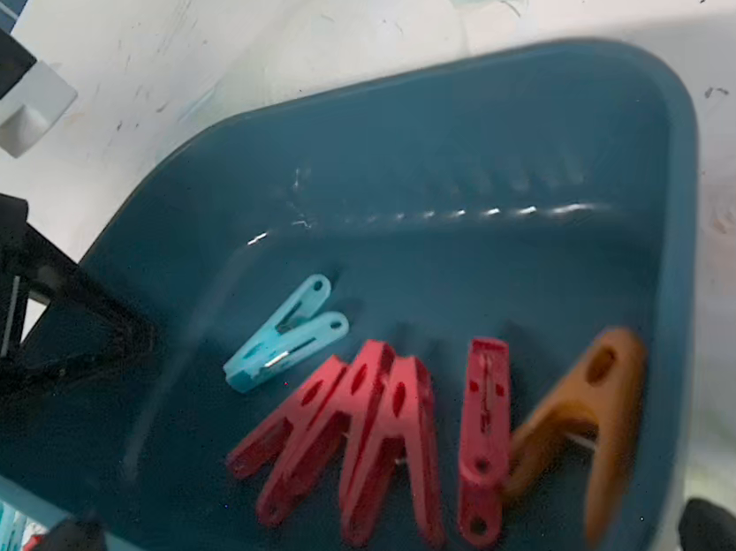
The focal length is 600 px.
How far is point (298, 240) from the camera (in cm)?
30.0
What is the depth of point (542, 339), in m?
0.207
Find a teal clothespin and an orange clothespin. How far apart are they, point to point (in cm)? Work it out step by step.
Teal clothespin: pixel (287, 334), depth: about 26.2 cm
Orange clothespin: pixel (588, 422), depth: about 17.4 cm
Offset across the image: about 10.1 cm
Depth offset = 26.2 - 17.4 = 8.8 cm
Distance = sqrt(offset across the image^2 + depth offset^2) = sqrt(10.1^2 + 8.8^2) = 13.4 cm
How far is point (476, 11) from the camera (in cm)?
35.7
